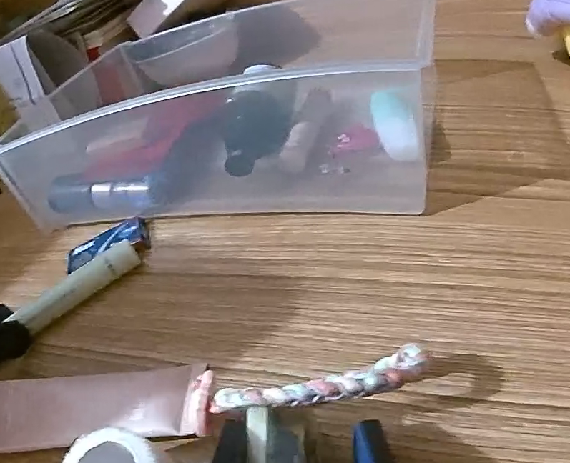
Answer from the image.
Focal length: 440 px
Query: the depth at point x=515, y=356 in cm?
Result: 12.6 cm
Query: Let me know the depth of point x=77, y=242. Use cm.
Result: 25.9 cm
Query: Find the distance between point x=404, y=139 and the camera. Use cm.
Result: 16.5 cm
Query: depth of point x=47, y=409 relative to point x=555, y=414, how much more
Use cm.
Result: 4.1 cm
